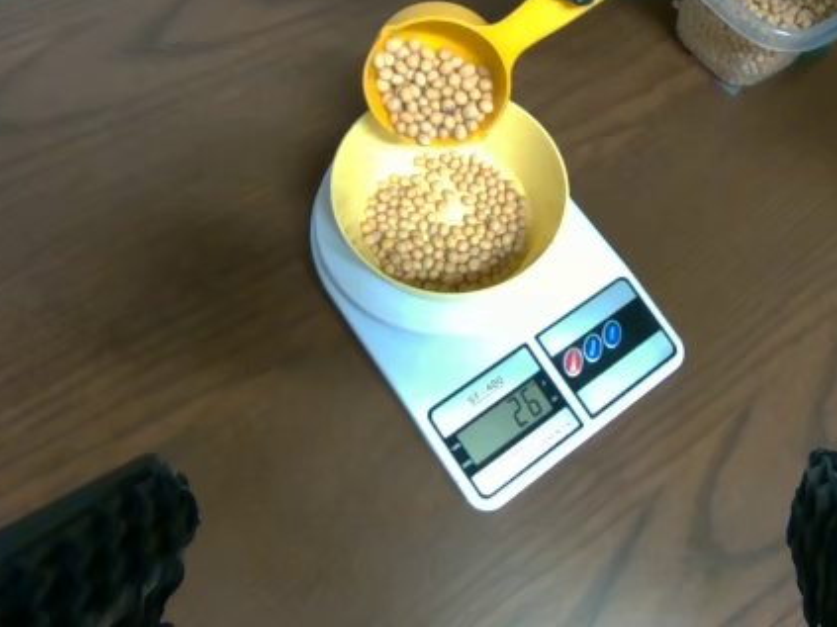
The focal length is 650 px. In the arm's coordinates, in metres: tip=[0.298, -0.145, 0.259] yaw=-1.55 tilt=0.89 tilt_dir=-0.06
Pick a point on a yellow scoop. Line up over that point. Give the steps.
Yellow scoop: pixel (438, 22)
Spot straight below the gripper: (441, 544)
Error right in the image: about -0.015 m
Error up in the image: about 0.198 m
Image right, in the arm's axes = (cos(yaw), sin(yaw)) = (cos(-1.55), sin(-1.55)) = (0.021, -1.000)
Image up, in the arm's axes = (-sin(yaw), cos(yaw)) = (1.000, 0.021)
Move = error right * image right + error up * image up = -0.015 * (0.021, -1.000) + 0.198 * (1.000, 0.021) = (0.198, 0.019) m
New position = tip + move = (0.298, -0.145) + (0.198, 0.019) = (0.496, -0.126) m
Distance to move = sqrt(0.198^2 + 0.019^2) = 0.199 m
Lined up already (within 0.02 m)? 0.199 >= 0.02, so no
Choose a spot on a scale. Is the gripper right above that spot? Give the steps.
Scale: pixel (517, 368)
Spot straight below the gripper: (441, 544)
Error right in the image: about 0.038 m
Error up in the image: about 0.089 m
Image right, in the arm's axes = (cos(yaw), sin(yaw)) = (cos(-1.55), sin(-1.55)) = (0.021, -1.000)
Image up, in the arm's axes = (-sin(yaw), cos(yaw)) = (1.000, 0.021)
Move = error right * image right + error up * image up = 0.038 * (0.021, -1.000) + 0.089 * (1.000, 0.021) = (0.090, -0.036) m
New position = tip + move = (0.298, -0.145) + (0.090, -0.036) = (0.388, -0.181) m
Distance to move = sqrt(0.090^2 + (-0.036)^2) = 0.097 m
Lined up (within 0.02 m)? 0.097 >= 0.02, so no
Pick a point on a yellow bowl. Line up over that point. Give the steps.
Yellow bowl: pixel (371, 155)
Spot straight below the gripper: (441, 544)
Error right in the image: about -0.048 m
Error up in the image: about 0.191 m
Image right, in the arm's axes = (cos(yaw), sin(yaw)) = (cos(-1.55), sin(-1.55)) = (0.021, -1.000)
Image up, in the arm's axes = (-sin(yaw), cos(yaw)) = (1.000, 0.021)
Move = error right * image right + error up * image up = -0.048 * (0.021, -1.000) + 0.191 * (1.000, 0.021) = (0.190, 0.052) m
New position = tip + move = (0.298, -0.145) + (0.190, 0.052) = (0.488, -0.093) m
Distance to move = sqrt(0.190^2 + 0.052^2) = 0.197 m
Lined up already (within 0.02 m)? 0.197 >= 0.02, so no
